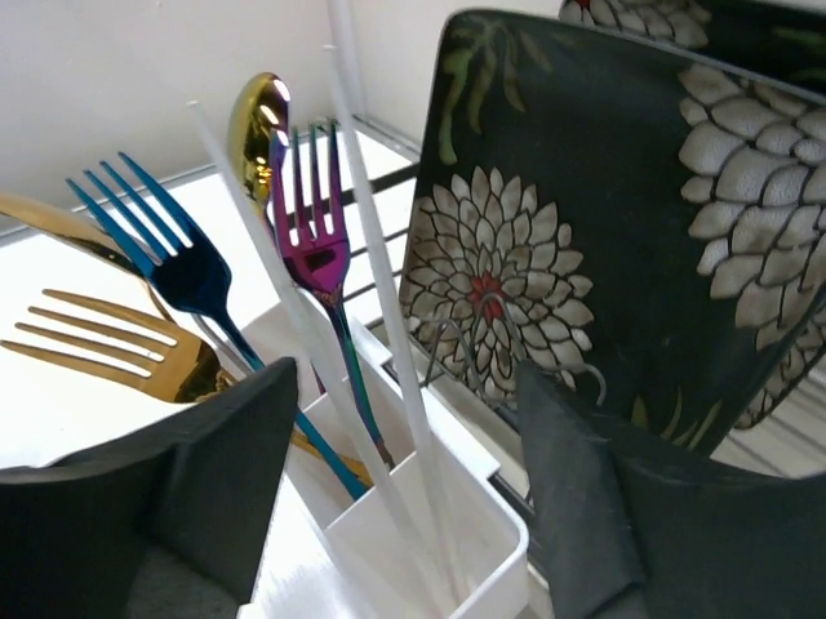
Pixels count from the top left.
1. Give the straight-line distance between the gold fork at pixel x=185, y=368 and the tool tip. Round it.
Distance from the fingertips to the gold fork at pixel x=185, y=368: 0.08 metres.
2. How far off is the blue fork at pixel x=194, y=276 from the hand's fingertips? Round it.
The distance from the fingertips to the blue fork at pixel x=194, y=276 is 0.08 metres.
